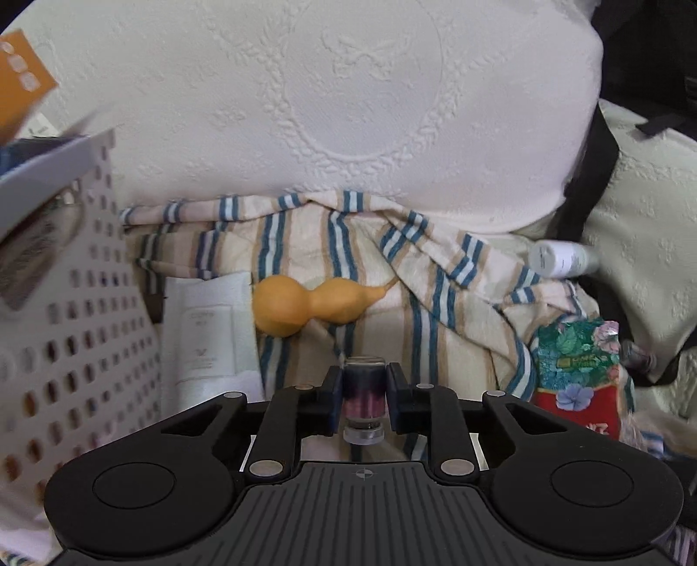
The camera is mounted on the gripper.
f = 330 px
Is the surface at <544, 252> more remote from the camera than the big white cushion located at <349, 109>?

Yep.

At what distance from the camera does the surface at <139, 312> appear (cm)? Digits only.

16.5

Based on this photo, what's the distance between the flat white sachet located at <209, 331> and the surface at <367, 57> (cm)? Digits only.

22.0

In this picture, how far from the camera is the white tube bottle located at <562, 259> (cm)? Digits only.

25.0

whether the surface at <183, 346> is farther from the viewer than the surface at <238, 240>

Nope.

Measure how far the big white cushion located at <349, 109> and the striped cloth located at <436, 305> are from each other. [cm] Digits only.

15.8

